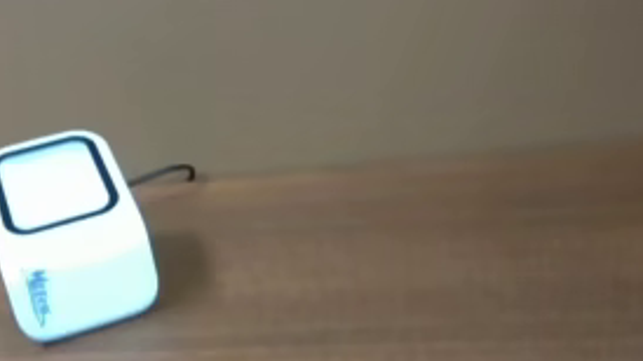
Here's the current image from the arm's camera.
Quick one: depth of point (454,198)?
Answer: 56.4 centimetres
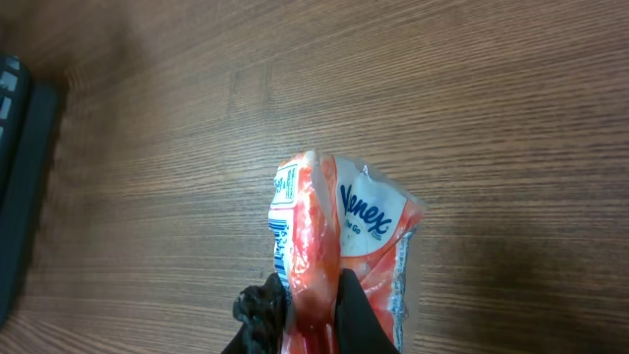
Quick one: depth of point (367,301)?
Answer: 7.3 centimetres
